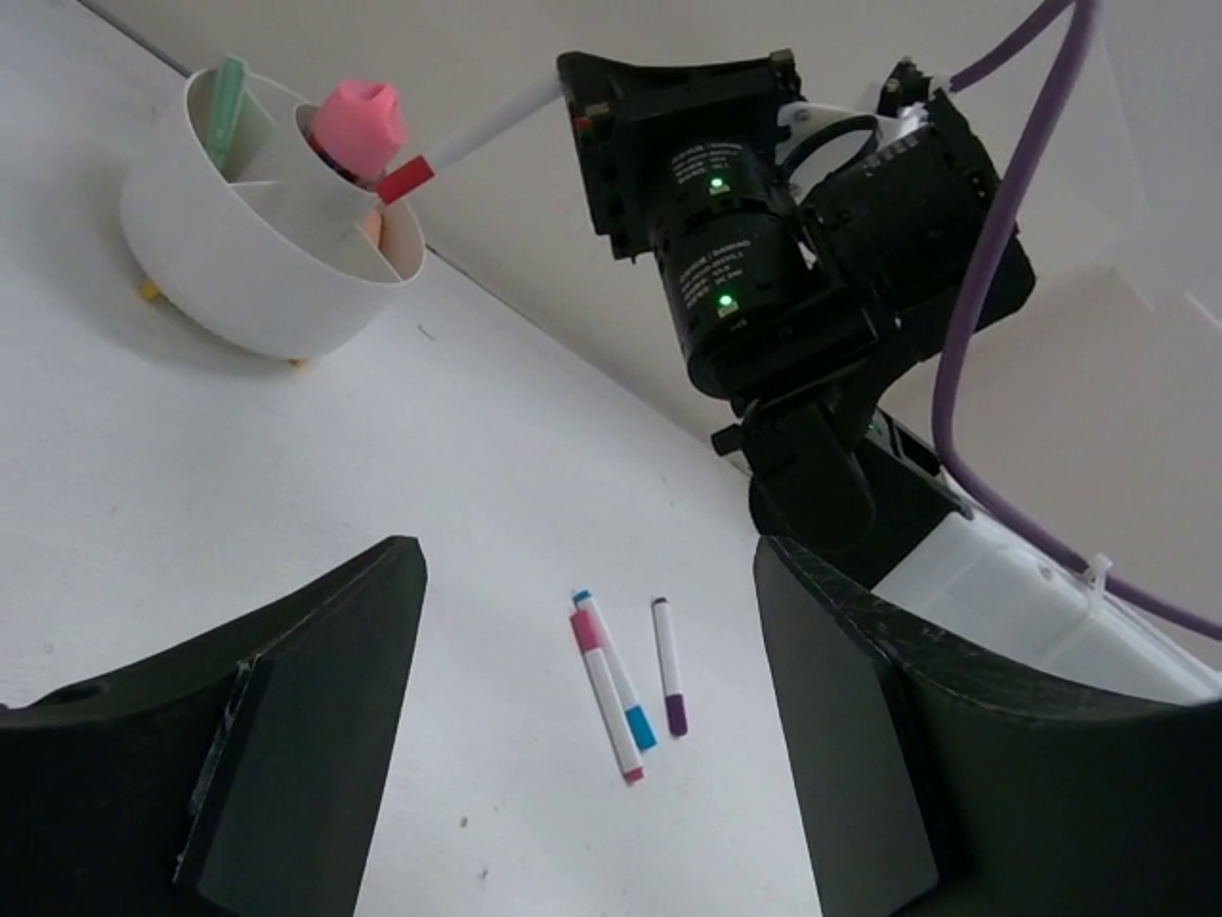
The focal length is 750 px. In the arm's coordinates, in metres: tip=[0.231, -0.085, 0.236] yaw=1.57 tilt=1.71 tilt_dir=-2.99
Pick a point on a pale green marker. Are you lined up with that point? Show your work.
Pale green marker: pixel (230, 90)
Going straight down, the gripper lands at: (85, 884)
Error right in the image ~ -0.143 m (measured in the arm's xy plane; from this camera angle, the point appears right of the landing spot)
Error up in the image ~ 0.322 m
Image right, in the arm's axes = (cos(yaw), sin(yaw)) = (cos(1.57), sin(1.57)) = (0.001, 1.000)
Image up, in the arm's axes = (-sin(yaw), cos(yaw)) = (-1.000, 0.001)
Move = error right * image right + error up * image up = -0.143 * (0.001, 1.000) + 0.322 * (-1.000, 0.001) = (-0.322, -0.143) m
Goal = tip + move = (0.231, -0.085) + (-0.322, -0.143) = (-0.091, -0.228) m
Distance to move = sqrt((-0.322)**2 + (-0.143)**2) = 0.352 m
Lined up (within 0.02 m)? 0.352 >= 0.02, so no
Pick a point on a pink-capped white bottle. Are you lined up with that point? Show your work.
Pink-capped white bottle: pixel (359, 121)
Going straight down, the gripper lands at: (85, 884)
Error right in the image ~ -0.087 m (measured in the arm's xy plane; from this camera angle, the point appears right of the landing spot)
Error up in the image ~ 0.303 m
Image right, in the arm's axes = (cos(yaw), sin(yaw)) = (cos(1.57), sin(1.57)) = (0.001, 1.000)
Image up, in the arm's axes = (-sin(yaw), cos(yaw)) = (-1.000, 0.001)
Move = error right * image right + error up * image up = -0.087 * (0.001, 1.000) + 0.303 * (-1.000, 0.001) = (-0.303, -0.087) m
Goal = tip + move = (0.231, -0.085) + (-0.303, -0.087) = (-0.072, -0.172) m
Distance to move = sqrt((-0.303)**2 + (-0.087)**2) = 0.315 m
Lined up (within 0.02 m)? 0.315 >= 0.02, so no
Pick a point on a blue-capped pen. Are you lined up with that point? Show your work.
Blue-capped pen: pixel (615, 673)
Going straight down, the gripper lands at: (85, 884)
Error right in the image ~ 0.260 m
Error up in the image ~ 0.217 m
Image right, in the arm's axes = (cos(yaw), sin(yaw)) = (cos(1.57), sin(1.57)) = (0.001, 1.000)
Image up, in the arm's axes = (-sin(yaw), cos(yaw)) = (-1.000, 0.001)
Move = error right * image right + error up * image up = 0.260 * (0.001, 1.000) + 0.217 * (-1.000, 0.001) = (-0.217, 0.260) m
Goal = tip + move = (0.231, -0.085) + (-0.217, 0.260) = (0.014, 0.175) m
Distance to move = sqrt((-0.217)**2 + 0.260**2) = 0.339 m
Lined up (within 0.02 m)? 0.339 >= 0.02, so no
